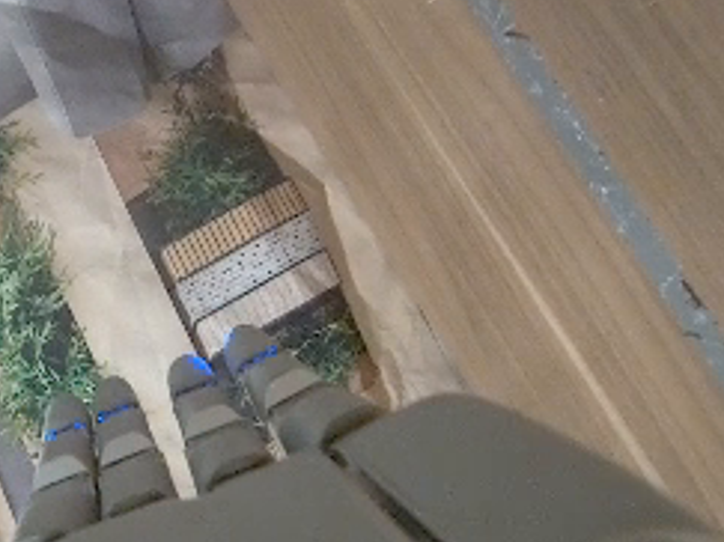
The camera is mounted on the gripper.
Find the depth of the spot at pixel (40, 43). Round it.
Around 52 cm.
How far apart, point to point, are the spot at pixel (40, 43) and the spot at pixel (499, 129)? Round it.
Estimated: 38 cm.
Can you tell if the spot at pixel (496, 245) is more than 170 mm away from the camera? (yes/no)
Yes
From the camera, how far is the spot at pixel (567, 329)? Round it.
It's roughly 40 cm from the lens.
